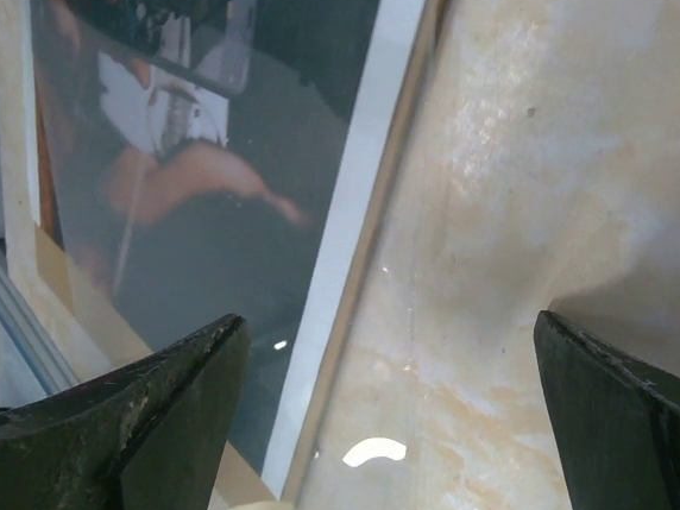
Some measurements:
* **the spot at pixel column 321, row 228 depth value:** 0.199 m
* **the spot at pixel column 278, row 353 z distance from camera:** 0.238 m
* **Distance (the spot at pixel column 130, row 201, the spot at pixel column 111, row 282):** 0.073 m
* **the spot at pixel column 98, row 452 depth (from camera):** 0.081 m
